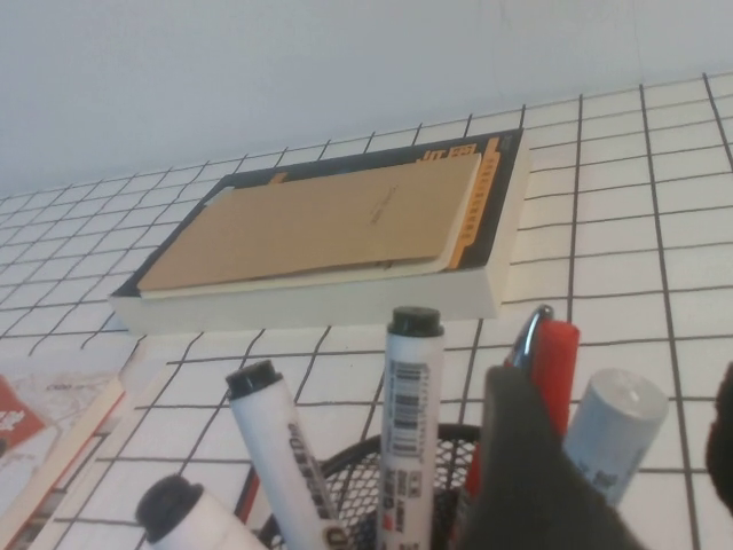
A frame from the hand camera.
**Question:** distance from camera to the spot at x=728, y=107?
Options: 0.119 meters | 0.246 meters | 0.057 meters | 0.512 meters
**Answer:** 0.512 meters

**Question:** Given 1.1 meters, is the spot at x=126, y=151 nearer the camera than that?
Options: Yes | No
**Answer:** Yes

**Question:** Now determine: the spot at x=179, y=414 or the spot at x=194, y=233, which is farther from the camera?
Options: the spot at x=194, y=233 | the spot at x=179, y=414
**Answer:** the spot at x=194, y=233

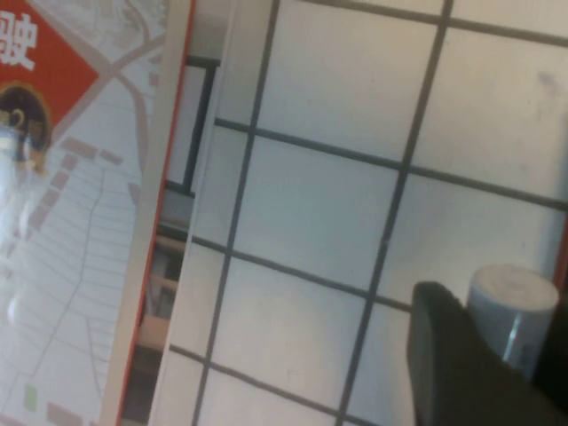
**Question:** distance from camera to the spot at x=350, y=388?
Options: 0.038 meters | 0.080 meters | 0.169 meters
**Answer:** 0.169 meters

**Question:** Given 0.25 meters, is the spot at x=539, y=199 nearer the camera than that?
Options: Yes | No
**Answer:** Yes

